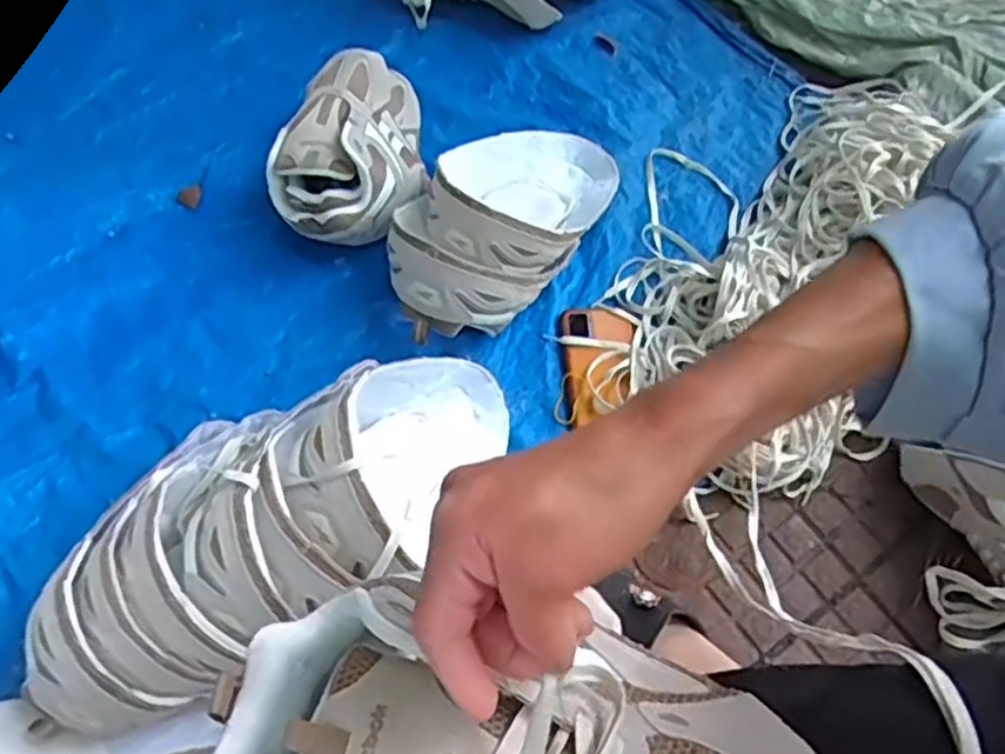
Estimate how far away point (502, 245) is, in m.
0.784
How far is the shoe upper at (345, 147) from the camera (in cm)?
87.6
